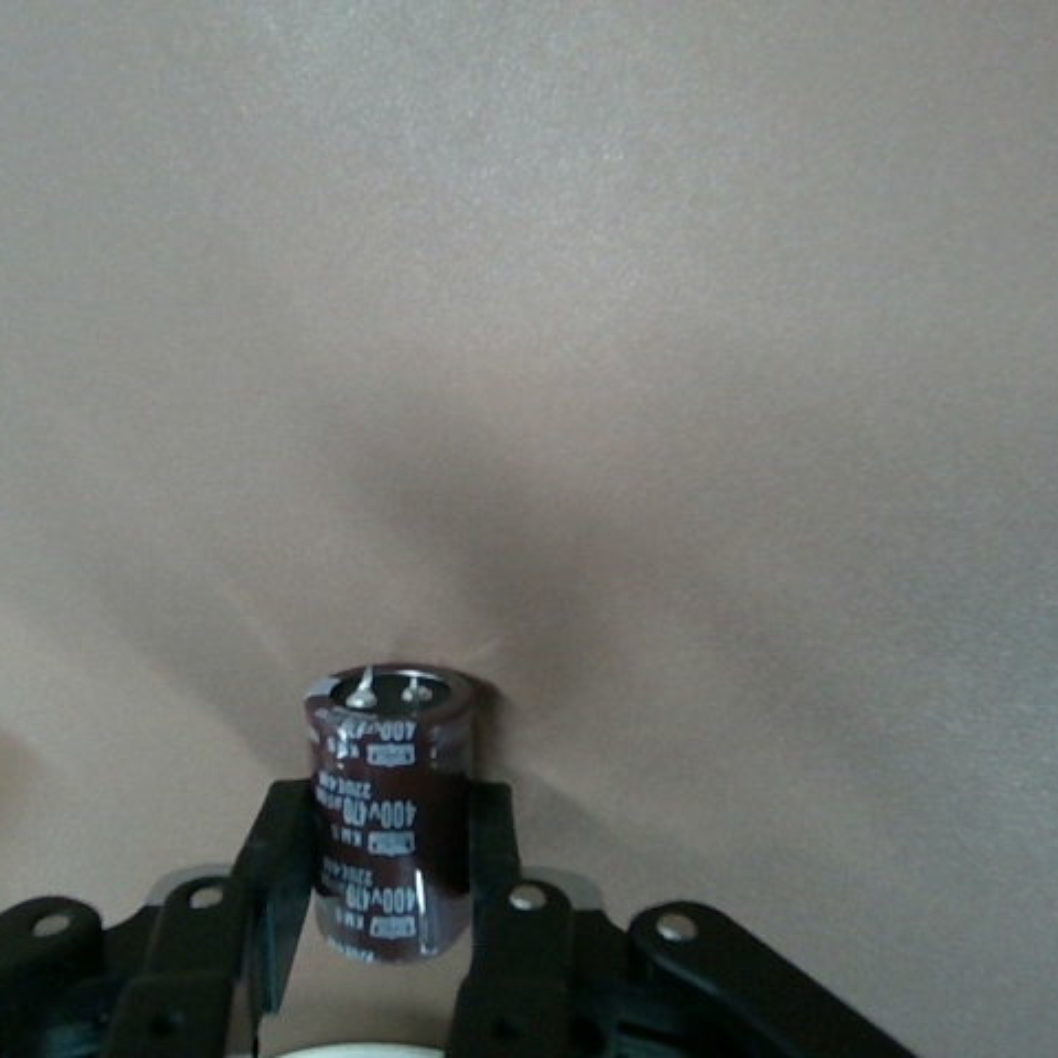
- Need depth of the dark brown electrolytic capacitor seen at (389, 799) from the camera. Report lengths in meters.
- It's about 0.143 m away.
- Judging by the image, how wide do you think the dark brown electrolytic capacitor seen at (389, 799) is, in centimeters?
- 2.7 cm or so.
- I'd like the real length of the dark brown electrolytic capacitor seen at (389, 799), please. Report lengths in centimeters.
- Best guess, 5.2 cm.
